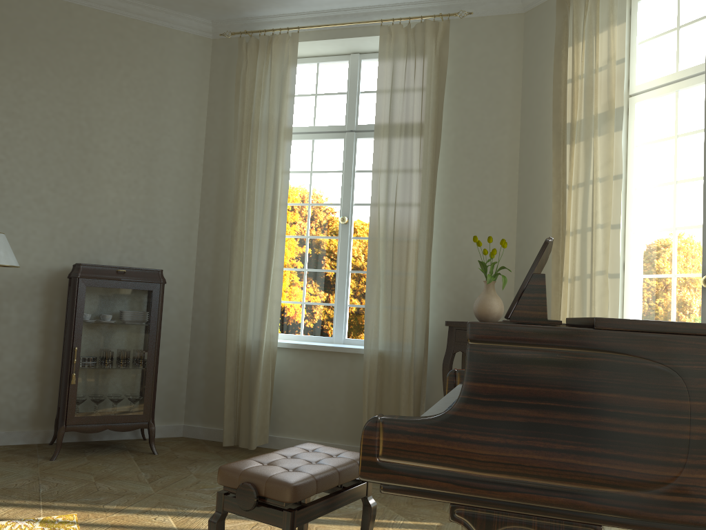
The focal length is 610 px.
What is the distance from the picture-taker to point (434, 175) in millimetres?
4595

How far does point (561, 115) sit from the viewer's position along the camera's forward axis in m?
4.03

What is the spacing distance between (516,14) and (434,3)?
0.64 meters

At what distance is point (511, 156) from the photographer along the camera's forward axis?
15.1ft

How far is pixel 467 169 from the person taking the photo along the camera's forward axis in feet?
15.4

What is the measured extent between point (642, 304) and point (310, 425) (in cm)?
261

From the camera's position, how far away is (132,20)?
16.9 ft

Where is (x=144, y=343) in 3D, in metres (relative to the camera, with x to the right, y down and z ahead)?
(-1.56, 0.59, 4.57)

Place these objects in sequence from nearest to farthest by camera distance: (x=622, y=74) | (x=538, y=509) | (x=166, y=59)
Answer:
(x=538, y=509) → (x=622, y=74) → (x=166, y=59)

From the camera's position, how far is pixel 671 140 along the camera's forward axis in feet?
12.6

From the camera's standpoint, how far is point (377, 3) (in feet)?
16.0

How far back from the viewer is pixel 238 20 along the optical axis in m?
5.28

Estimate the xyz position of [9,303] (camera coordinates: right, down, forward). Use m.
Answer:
(-2.61, 0.29, 4.64)

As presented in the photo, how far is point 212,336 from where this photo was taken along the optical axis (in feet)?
17.1

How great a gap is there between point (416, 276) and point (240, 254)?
1476 millimetres

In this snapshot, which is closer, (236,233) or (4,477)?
(4,477)

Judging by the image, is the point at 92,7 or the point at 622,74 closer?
the point at 622,74

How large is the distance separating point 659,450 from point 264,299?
12.3 feet

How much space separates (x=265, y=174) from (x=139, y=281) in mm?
1308

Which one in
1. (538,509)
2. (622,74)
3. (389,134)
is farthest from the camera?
(389,134)

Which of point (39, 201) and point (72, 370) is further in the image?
point (39, 201)

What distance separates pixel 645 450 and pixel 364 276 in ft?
12.9

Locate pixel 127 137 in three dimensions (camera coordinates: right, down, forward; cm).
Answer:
(-188, -106, 509)
